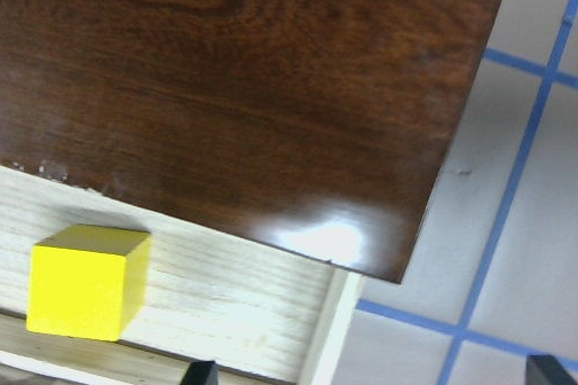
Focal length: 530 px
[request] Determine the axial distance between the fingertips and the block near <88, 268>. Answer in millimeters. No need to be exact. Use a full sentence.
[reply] The along-axis distance from the fingertips to the block near <88, 268> works out to 125 millimetres.
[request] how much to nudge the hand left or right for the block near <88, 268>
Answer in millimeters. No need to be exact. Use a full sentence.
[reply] Measured sideways from the fingers, the position of the block near <88, 268> is 142 millimetres left.
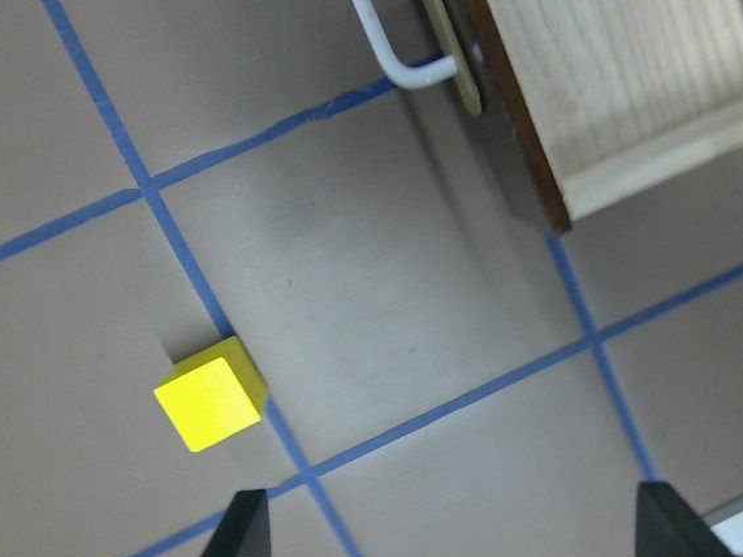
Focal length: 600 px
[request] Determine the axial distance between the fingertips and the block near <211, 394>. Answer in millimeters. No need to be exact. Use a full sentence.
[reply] The along-axis distance from the fingertips to the block near <211, 394> works out to 220 millimetres.
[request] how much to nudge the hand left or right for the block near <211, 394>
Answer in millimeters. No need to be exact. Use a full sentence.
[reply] Measured sideways from the fingers, the position of the block near <211, 394> is 136 millimetres left.
